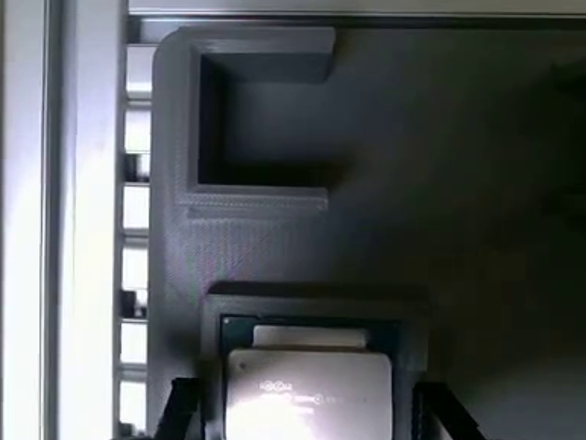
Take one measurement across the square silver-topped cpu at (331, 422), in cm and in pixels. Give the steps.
Real size: about 4.1 cm
Opposite edges: (225, 421), (392, 424)
Apparent size = sqrt((392 - 225)^2 + (424 - 421)^2) = 167 px
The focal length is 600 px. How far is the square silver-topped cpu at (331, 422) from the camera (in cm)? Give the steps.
Distance from the camera = focal length * real size / apparent size = 600 * 4.1 / 167 = 14.7 cm
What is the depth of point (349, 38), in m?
0.157
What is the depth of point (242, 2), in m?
0.165
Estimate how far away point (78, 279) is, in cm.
17.4
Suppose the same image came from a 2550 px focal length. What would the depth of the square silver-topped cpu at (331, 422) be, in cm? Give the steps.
Distance from the camera = focal length * real size / apparent size = 2550 * 4.1 / 167 = 62.6 cm
